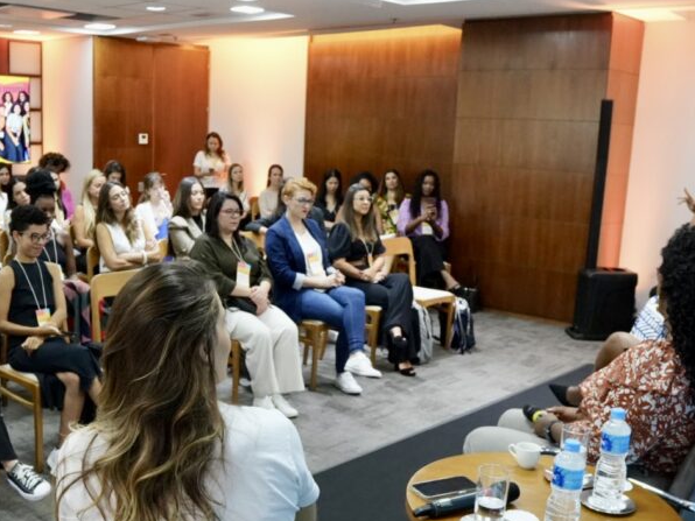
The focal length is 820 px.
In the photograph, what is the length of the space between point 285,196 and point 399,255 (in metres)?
1.40

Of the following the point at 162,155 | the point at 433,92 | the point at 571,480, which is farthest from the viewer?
the point at 162,155

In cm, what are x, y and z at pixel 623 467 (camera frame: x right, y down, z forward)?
(78, 60, 242)

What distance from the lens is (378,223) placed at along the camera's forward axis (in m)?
6.28

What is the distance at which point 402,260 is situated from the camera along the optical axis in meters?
6.79

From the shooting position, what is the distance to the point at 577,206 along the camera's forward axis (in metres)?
7.90

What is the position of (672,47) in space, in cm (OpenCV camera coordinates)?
(295, -194, 799)

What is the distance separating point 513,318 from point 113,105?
6.22m

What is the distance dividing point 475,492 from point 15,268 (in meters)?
2.57

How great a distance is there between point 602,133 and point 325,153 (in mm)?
4021

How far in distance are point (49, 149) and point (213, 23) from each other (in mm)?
3887

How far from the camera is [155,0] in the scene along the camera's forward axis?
7823 mm

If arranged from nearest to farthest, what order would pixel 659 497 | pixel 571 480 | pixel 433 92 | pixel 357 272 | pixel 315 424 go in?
pixel 571 480
pixel 659 497
pixel 315 424
pixel 357 272
pixel 433 92

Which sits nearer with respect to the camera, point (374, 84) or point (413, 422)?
point (413, 422)

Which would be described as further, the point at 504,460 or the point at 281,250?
the point at 281,250

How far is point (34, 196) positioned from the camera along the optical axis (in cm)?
562

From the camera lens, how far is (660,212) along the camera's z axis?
26.9 feet

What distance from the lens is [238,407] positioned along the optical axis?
151 cm

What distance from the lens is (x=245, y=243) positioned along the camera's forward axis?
5089mm

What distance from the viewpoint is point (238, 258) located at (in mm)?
4967

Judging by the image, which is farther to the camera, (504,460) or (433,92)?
(433,92)

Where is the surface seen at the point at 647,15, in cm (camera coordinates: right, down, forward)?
(270, -221, 790)

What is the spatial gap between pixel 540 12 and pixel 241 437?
7.07m
